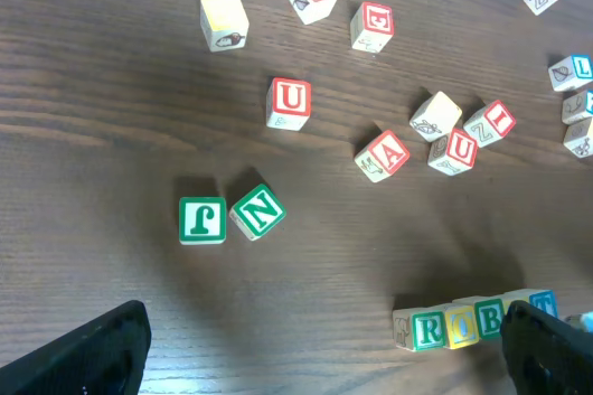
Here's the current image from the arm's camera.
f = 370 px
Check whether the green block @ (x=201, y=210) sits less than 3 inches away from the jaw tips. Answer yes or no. No
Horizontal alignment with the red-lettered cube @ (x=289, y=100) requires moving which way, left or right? Left
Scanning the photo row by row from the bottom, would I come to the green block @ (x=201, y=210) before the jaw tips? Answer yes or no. No
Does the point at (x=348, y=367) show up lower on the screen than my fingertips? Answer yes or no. Yes
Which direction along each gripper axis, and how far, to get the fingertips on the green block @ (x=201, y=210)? Left: 0.082 meters, down: 0.048 meters, forward: 0.147 meters
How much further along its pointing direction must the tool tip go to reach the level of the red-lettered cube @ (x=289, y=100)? 0.219 meters
